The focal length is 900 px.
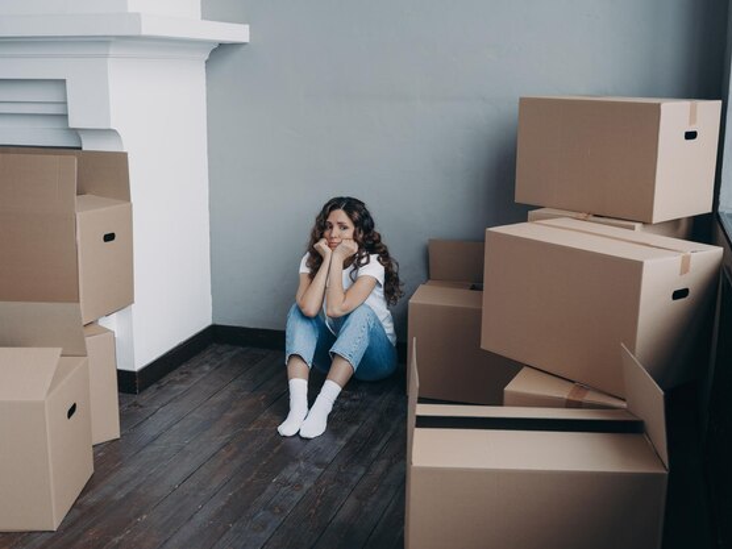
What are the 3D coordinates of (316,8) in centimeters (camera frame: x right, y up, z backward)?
(-17, 93, -313)

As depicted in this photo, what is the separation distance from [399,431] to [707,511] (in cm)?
91

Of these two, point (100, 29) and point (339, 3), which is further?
point (339, 3)

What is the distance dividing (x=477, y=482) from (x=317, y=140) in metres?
1.88

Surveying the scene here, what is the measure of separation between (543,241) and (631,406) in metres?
0.51

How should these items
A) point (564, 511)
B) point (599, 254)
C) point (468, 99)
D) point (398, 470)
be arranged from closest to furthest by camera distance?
point (564, 511), point (599, 254), point (398, 470), point (468, 99)

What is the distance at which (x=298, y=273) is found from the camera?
3.38 m

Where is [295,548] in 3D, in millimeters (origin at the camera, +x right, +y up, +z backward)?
(-162, -629, -2060)

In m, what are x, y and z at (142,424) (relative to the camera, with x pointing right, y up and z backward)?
(-0.69, -0.46, -2.75)

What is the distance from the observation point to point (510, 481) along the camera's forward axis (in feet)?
5.22

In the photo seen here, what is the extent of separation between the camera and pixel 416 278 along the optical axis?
3233 millimetres

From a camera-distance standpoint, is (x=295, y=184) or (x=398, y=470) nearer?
(x=398, y=470)

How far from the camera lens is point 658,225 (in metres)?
2.49

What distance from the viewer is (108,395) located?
2.55m

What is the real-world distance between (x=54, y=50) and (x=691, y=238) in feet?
6.61

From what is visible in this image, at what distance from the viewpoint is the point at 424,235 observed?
3184 millimetres

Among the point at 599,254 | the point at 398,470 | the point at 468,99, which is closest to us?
the point at 599,254

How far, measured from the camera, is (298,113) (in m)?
3.23

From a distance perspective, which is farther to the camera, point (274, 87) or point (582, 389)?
point (274, 87)

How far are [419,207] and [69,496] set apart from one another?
5.10 ft

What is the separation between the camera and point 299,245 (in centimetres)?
334

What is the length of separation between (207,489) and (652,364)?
3.81 ft

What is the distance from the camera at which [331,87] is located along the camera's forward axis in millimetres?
3172
